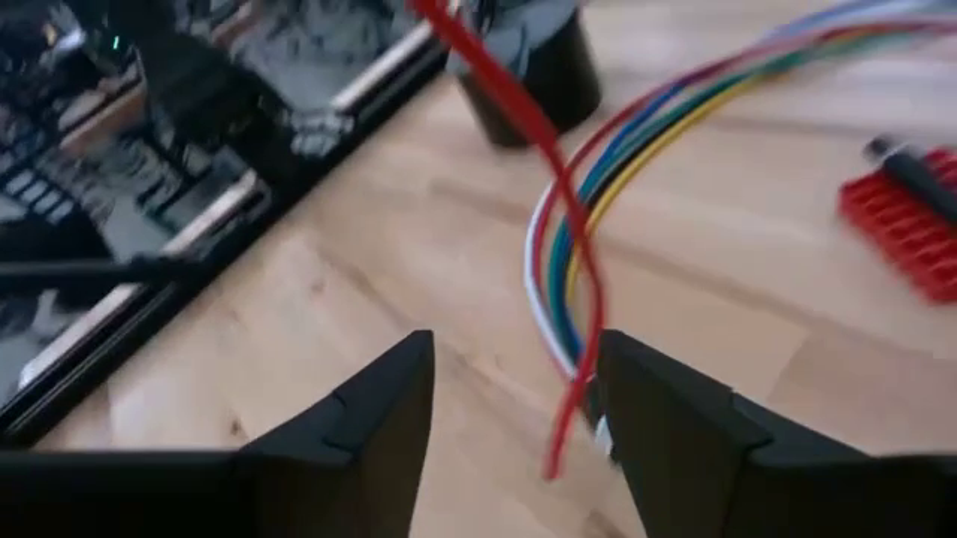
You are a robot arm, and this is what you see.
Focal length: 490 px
Relative to the small red block seen at column 915, row 238, is the camera's pointing error a rightward one?
no
Suppose the small red block seen at column 915, row 238 gets carried past the small black spool seen at column 549, row 65 to its far side. Would it go right or left across the image?
left
